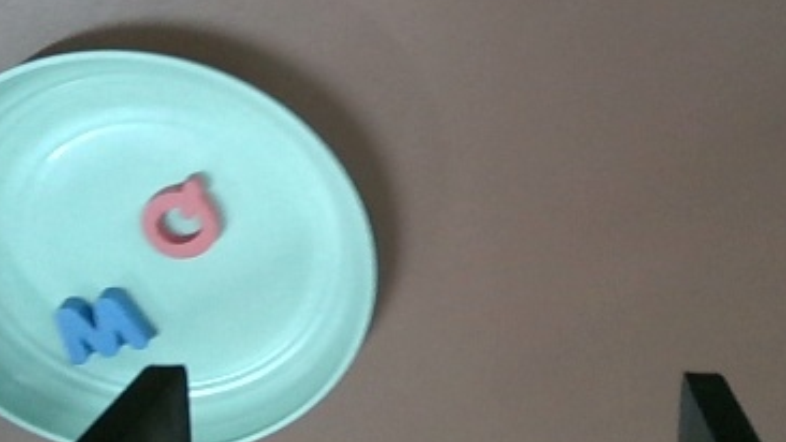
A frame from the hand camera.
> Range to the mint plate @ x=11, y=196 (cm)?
35.8 centimeters
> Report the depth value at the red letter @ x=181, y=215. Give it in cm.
36.2 centimeters
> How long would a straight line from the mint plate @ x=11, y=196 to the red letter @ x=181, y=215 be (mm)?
73 millimeters
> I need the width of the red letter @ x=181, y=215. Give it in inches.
1.3 inches
